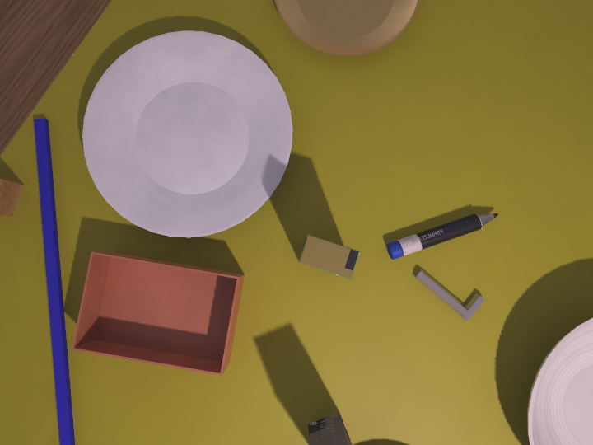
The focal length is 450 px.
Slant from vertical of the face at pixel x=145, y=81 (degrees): 64
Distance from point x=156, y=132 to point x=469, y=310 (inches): 12.4
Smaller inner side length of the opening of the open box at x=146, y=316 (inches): 3.0
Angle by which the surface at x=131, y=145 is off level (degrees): 24
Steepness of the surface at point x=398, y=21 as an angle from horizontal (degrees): 27
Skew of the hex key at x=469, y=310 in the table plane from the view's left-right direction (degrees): 40
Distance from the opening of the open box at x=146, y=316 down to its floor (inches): 1.4
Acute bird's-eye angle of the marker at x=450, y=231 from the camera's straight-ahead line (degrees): 73
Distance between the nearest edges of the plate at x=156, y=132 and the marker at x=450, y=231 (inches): 4.2
